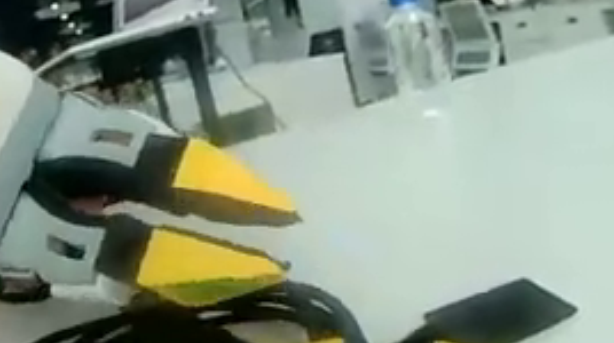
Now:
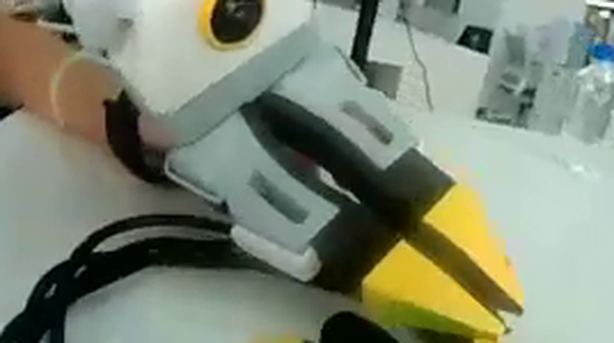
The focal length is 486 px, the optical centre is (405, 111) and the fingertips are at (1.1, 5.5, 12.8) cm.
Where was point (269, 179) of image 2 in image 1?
[58, 236]
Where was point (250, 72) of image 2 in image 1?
[10, 154]
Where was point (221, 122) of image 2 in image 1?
[13, 210]
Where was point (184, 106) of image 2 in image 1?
out of view
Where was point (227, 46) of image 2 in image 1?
out of view
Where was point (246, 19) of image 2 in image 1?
out of view
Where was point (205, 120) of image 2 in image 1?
out of view
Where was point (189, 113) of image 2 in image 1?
out of view
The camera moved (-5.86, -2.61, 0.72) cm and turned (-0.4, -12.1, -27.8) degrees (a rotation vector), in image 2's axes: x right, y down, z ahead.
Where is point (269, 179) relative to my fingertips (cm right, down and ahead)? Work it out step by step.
Same point in image 1: (58, 236)
Lens distortion: too large to triangulate
Estimated depth ≈ 15.7 cm
Right of the camera ≈ -4.6 cm
Down from the camera ≈ 2.3 cm
Offset = (right, down, depth) - fingertips = (-4.6, 2.3, 15.7) - (1.1, 5.5, 12.8) = (-5.7, -3.2, 2.9) cm
Between the fingers? no
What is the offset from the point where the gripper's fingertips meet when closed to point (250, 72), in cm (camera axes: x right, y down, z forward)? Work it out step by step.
Same point in image 1: (10, 154)
Lens distortion: too large to triangulate
Estimated depth ≈ 15.1 cm
Right of the camera ≈ -5.0 cm
Down from the camera ≈ -1.3 cm
Offset = (right, down, depth) - fingertips = (-5.0, -1.3, 15.1) - (1.1, 5.5, 12.8) = (-6.1, -6.8, 2.3) cm
Between the fingers? no
